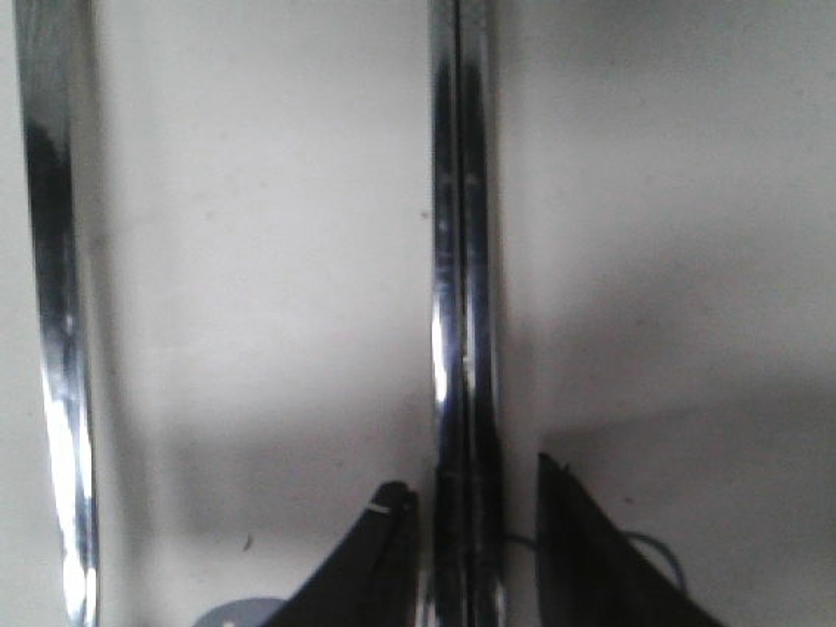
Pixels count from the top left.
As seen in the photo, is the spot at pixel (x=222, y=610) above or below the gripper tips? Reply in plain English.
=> In the photo, the spot at pixel (x=222, y=610) is below the gripper tips.
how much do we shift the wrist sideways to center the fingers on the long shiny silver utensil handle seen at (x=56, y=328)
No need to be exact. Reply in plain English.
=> Roughly 3 inches to the left.
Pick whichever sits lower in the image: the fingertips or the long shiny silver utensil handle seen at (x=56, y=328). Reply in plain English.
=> In the image, the fingertips appear lower than the long shiny silver utensil handle seen at (x=56, y=328).
